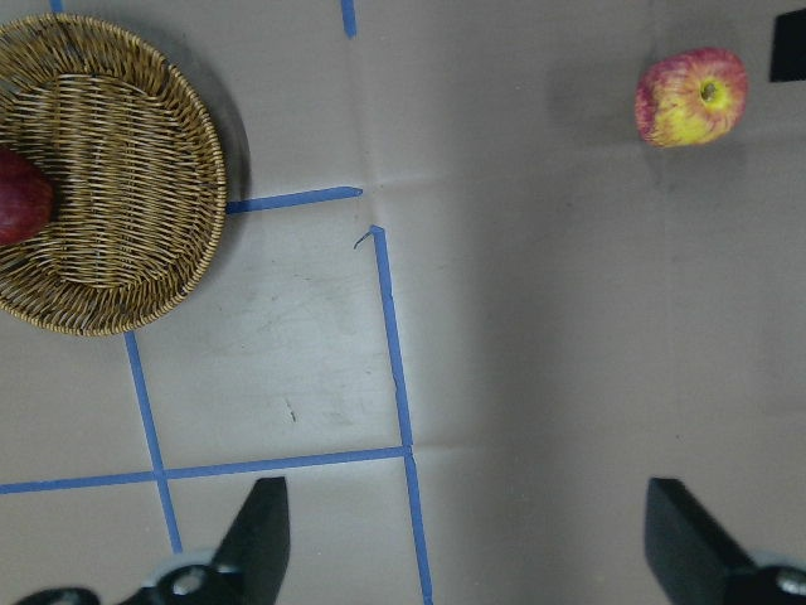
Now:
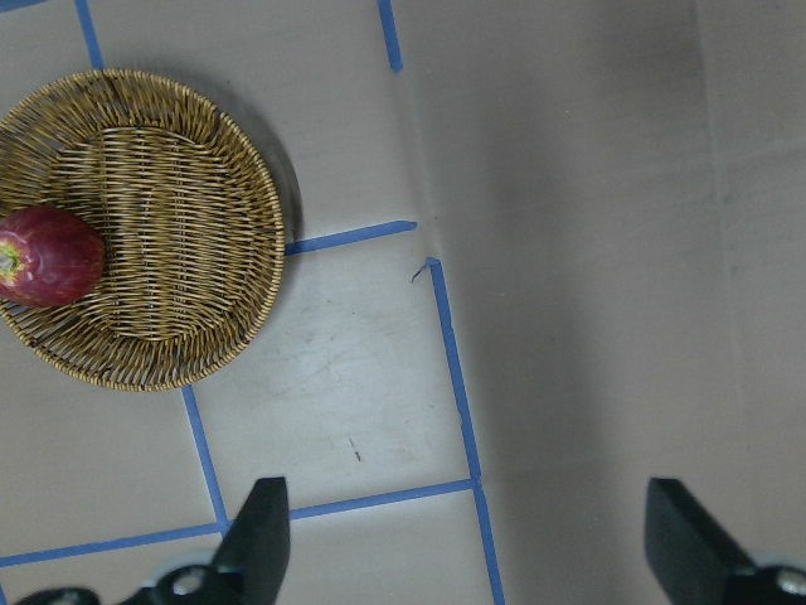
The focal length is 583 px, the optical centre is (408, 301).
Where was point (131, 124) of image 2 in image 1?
[86, 71]
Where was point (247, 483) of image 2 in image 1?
[185, 435]
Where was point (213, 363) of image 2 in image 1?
[151, 313]
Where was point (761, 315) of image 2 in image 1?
[698, 306]
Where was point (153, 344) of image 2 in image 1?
[97, 291]
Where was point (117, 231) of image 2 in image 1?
[68, 177]
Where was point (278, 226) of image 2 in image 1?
[220, 181]
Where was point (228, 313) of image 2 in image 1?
[171, 265]
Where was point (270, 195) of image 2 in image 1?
[213, 151]
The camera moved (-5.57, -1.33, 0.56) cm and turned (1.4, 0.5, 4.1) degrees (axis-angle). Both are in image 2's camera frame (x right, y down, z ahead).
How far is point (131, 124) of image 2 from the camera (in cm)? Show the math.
In image 1: (86, 71)
Lens distortion: small
With the camera's turn undone = (86, 71) rotated by (-1.4, -0.5, -4.1) degrees = (67, 110)
Shift in x = 67 − 131 = -64 px
Pixels from centre = 67 − 408 = -341 px
Depth = (focal length × move right − pixels from centre × move ahead) / shift = (583 × (-5.57) − (-341) × 0.56) / (-64) = (-3247.31 − (-190.96)) / (-64) = -3056.35 / (-64) = 47.8 cm
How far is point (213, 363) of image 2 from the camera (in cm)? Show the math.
In image 1: (151, 313)
Lens distortion: small
With the camera's turn undone = (151, 313) rotated by (-1.4, -0.5, -4.1) degrees = (147, 346)
Shift in x = 147 − 213 = -66 px
Pixels from centre = 147 − 408 = -261 px
Depth = (focal length × move right − pixels from centre × move ahead) / shift = (583 × (-5.57) − (-261) × 0.56) / (-66) = (-3247.31 − (-146.16)) / (-66) = -3101.15 / (-66) = 47.0 cm
